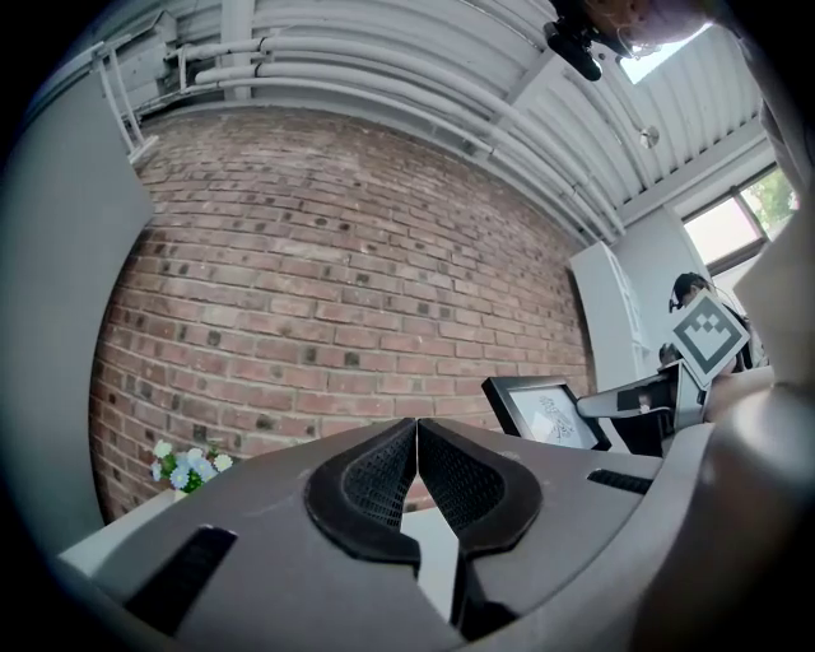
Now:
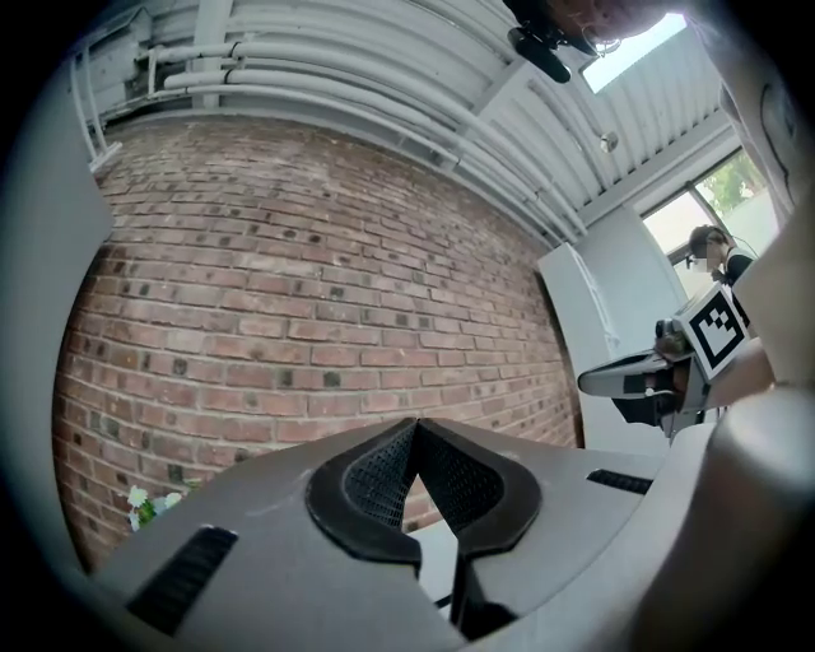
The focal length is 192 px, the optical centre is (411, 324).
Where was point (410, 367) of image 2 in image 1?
[427, 354]
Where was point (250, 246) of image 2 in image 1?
[283, 232]
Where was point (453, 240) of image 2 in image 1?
[483, 231]
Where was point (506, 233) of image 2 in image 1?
[539, 227]
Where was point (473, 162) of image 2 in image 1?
[507, 152]
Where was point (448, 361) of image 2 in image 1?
[466, 352]
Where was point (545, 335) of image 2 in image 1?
[571, 336]
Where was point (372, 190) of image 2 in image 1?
[402, 180]
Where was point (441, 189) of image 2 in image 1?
[473, 179]
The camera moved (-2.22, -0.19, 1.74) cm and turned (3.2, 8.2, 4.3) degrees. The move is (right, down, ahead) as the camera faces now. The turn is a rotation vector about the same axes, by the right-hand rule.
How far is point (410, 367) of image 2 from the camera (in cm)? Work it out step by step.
Match in image 1: (427, 354)
Lens distortion: small
Without the rotation = (427, 354) rotated by (-3.2, -8.2, -4.3) degrees = (402, 365)
Disparity in x = 402 - 410 = -8 px, too small to triangulate
Depth by eye ≈ 53.2 cm
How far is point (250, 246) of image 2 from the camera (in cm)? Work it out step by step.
Match in image 1: (283, 232)
Lens distortion: too large to triangulate
Depth by eye ≈ 41.6 cm
